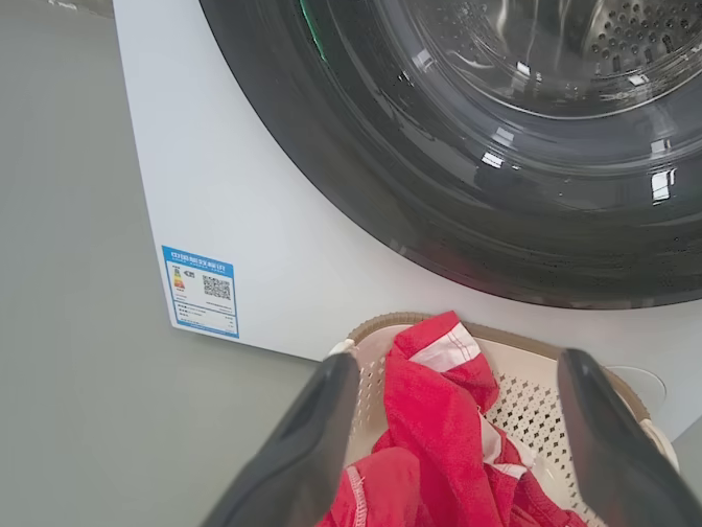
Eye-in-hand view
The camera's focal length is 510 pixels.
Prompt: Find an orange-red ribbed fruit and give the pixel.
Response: The camera can't see the orange-red ribbed fruit from here.

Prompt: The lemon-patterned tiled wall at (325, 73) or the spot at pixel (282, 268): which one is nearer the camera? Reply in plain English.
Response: I can't tell, because I don't see any lemon-patterned tiled wall.

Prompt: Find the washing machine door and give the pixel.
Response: (624, 223)

